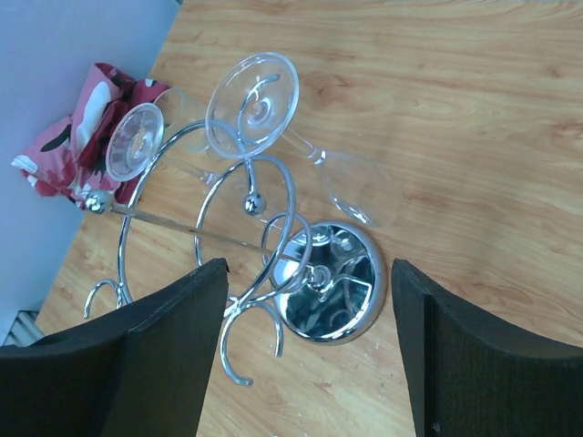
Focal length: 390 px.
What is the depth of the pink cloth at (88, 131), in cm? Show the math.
Real size ~ 25.7 cm
Endpoints: (66, 196), (112, 65)
Size in the image = sqrt((112 - 66)**2 + (196 - 65)**2) = 139 px
Depth = focal length * real size / size in the image = 390 * 25.7 / 139 = 72.1 cm
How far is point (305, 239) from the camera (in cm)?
46.2
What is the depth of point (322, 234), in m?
0.472
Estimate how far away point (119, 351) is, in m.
0.072
